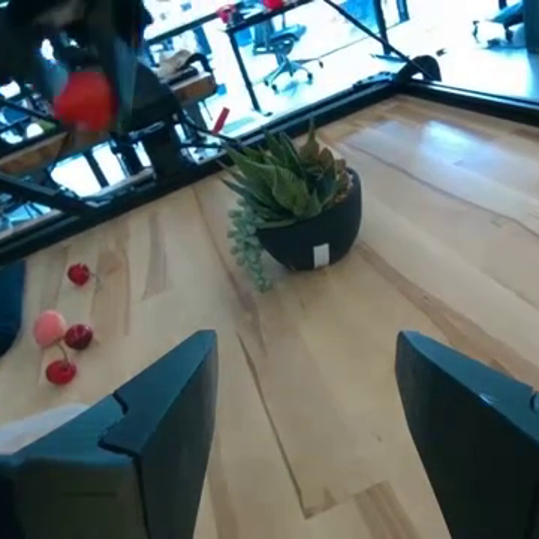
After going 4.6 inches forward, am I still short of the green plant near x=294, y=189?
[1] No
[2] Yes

2

